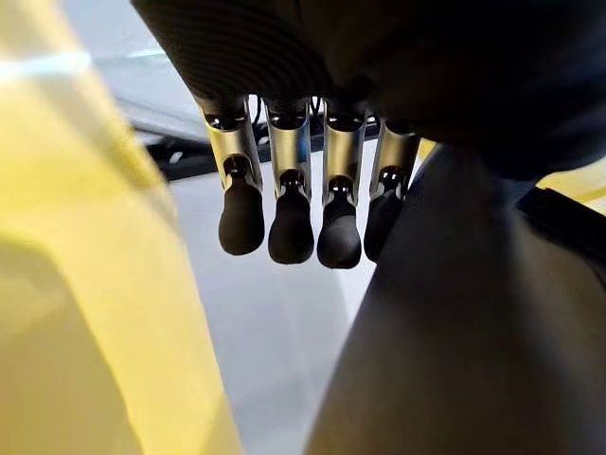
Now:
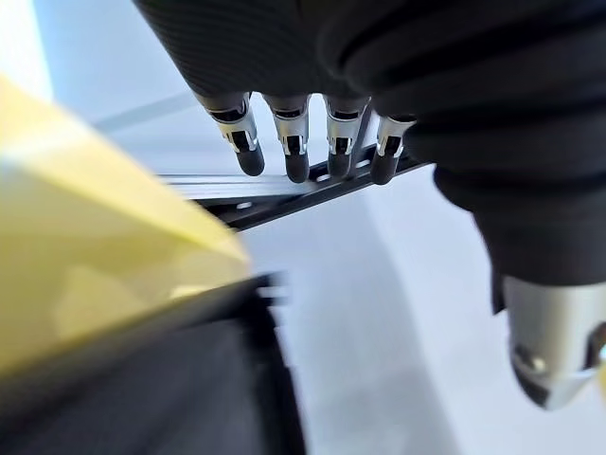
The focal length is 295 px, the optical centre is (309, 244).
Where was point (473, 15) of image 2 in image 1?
on the gripper
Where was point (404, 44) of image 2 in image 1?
on the gripper
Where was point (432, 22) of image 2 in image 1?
on the gripper
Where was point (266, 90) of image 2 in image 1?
on the gripper
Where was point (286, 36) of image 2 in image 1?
on the gripper
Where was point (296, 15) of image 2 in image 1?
on the gripper
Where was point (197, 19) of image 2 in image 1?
on the gripper
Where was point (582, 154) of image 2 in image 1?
on the gripper
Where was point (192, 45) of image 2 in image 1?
on the gripper
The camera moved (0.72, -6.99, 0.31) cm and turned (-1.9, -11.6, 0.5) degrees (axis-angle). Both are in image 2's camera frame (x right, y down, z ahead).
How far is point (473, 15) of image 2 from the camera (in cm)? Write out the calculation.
In image 1: it moves with the camera, so can't triangulate
Estimated depth ≈ 4.9 cm
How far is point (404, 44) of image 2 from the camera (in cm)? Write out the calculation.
In image 1: it moves with the camera, so can't triangulate
Estimated depth ≈ 5.4 cm
